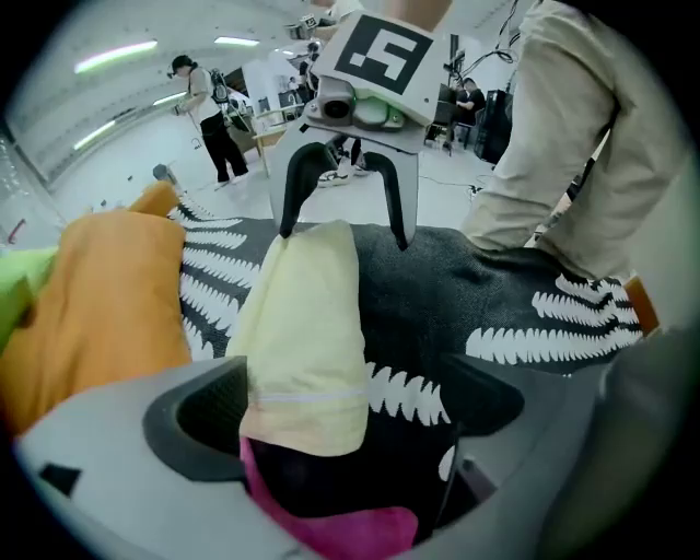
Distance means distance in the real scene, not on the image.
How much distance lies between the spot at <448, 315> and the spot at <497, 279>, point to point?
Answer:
0.128 meters
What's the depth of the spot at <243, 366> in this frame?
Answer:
0.065 meters
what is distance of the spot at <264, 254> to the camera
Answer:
0.309 meters
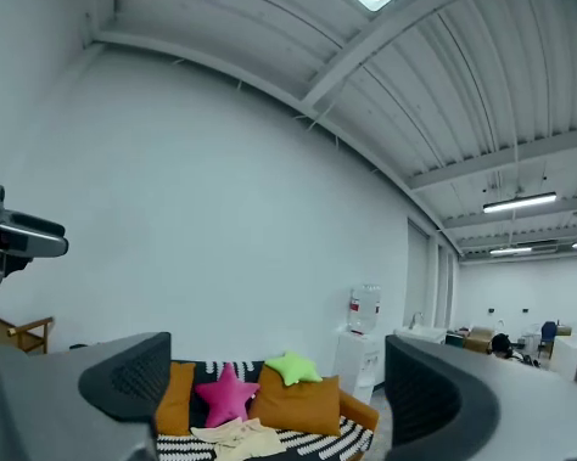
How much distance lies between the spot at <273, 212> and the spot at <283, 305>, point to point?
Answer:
0.732 meters
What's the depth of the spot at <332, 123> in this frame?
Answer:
1.743 meters
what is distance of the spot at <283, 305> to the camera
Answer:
1.345 meters
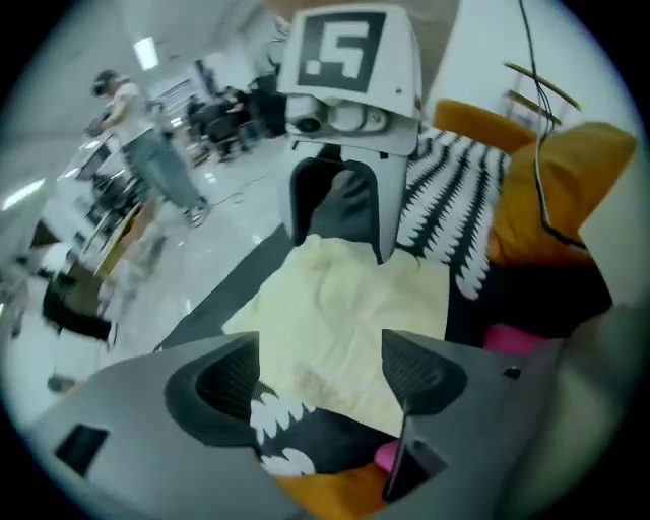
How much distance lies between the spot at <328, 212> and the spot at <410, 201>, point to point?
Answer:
0.178 meters
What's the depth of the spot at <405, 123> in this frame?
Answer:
0.079 meters
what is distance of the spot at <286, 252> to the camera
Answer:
0.300 meters
